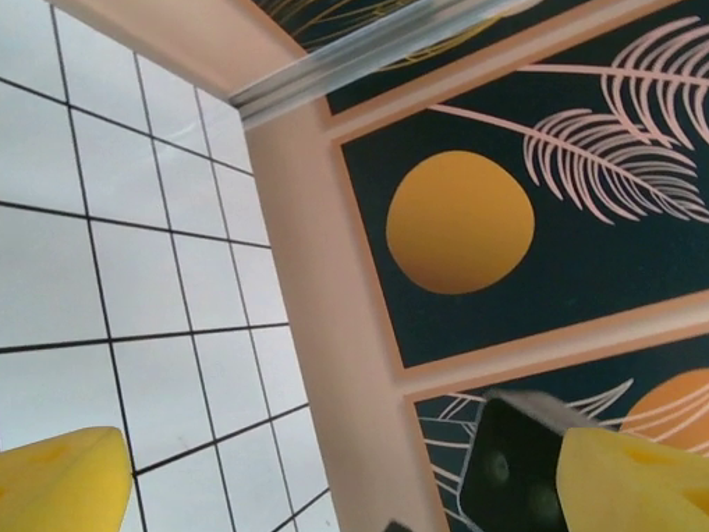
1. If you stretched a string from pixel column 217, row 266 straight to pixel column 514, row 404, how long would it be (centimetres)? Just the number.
45.8
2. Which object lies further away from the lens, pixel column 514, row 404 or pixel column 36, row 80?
pixel column 36, row 80
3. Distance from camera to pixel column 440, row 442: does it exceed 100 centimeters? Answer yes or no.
No.
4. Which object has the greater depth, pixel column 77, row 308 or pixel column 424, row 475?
pixel column 424, row 475
